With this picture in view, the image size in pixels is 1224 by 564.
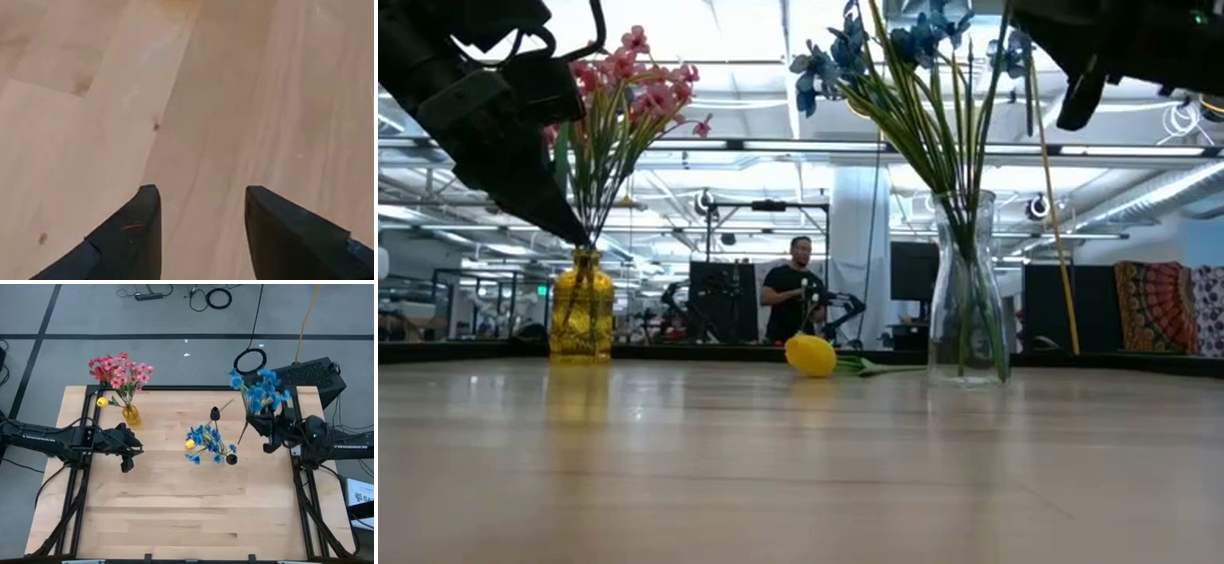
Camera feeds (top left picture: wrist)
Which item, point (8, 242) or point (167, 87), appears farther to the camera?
point (167, 87)

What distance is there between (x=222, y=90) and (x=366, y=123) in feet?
0.287

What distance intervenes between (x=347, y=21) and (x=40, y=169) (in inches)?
8.57

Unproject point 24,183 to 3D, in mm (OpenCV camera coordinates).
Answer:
(-88, 24, 219)

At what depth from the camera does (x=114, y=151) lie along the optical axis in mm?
231

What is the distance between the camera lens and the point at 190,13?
27.5cm

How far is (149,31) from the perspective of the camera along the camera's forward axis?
266 mm

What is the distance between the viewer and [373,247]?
0.722ft

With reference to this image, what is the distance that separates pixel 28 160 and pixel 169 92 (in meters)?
0.090

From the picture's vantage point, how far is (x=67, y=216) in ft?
0.703

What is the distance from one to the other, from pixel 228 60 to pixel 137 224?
196 mm

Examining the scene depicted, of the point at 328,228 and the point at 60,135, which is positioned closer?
the point at 328,228

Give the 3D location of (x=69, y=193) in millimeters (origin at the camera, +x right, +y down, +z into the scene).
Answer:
(-63, 29, 219)

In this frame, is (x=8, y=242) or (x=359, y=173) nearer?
(x=8, y=242)

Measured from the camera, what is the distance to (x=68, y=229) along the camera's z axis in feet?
0.694

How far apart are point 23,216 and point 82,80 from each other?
0.284ft

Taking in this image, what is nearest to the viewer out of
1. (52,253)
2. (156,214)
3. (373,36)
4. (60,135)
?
(156,214)

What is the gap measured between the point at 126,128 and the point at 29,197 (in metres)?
0.065

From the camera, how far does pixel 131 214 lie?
86mm

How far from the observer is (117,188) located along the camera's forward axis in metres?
0.222

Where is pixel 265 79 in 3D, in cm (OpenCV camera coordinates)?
(4.8, -3.7, 25.7)

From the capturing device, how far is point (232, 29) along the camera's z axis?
0.271 m

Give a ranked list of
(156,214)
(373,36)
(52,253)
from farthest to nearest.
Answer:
(373,36), (52,253), (156,214)
